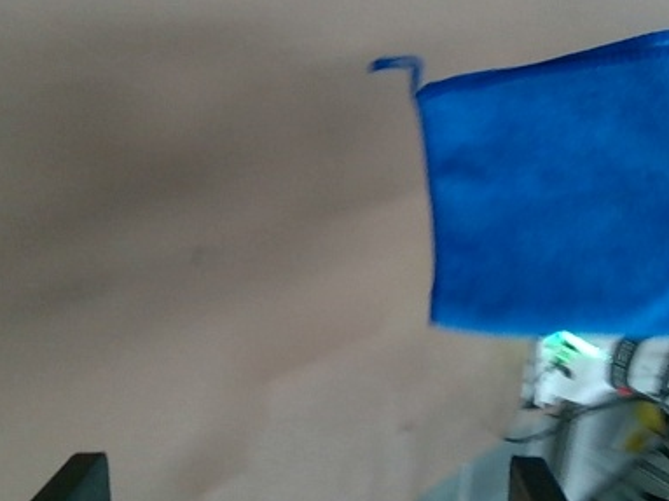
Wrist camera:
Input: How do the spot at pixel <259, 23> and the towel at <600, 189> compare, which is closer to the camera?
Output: towel at <600, 189>
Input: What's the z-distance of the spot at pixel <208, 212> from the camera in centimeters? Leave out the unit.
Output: 62
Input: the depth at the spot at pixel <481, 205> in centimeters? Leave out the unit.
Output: 42
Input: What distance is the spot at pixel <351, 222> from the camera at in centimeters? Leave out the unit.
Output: 74
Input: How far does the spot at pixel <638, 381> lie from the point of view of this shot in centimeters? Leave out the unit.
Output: 103
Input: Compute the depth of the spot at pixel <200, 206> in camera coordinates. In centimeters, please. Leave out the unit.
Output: 61
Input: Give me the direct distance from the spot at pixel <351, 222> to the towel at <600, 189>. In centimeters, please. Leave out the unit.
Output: 36
